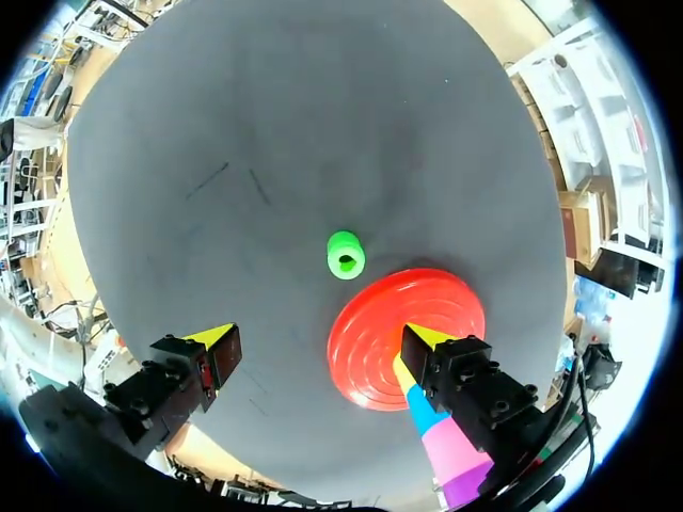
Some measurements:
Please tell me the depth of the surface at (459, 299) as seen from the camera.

The depth is 177 millimetres.

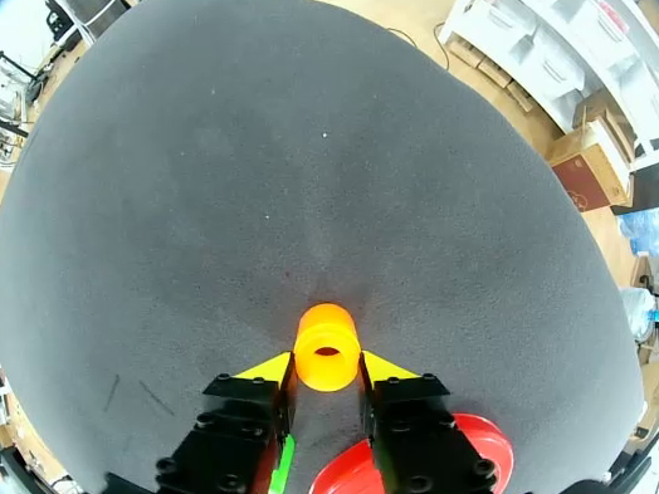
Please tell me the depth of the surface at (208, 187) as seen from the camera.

The depth is 153 millimetres.

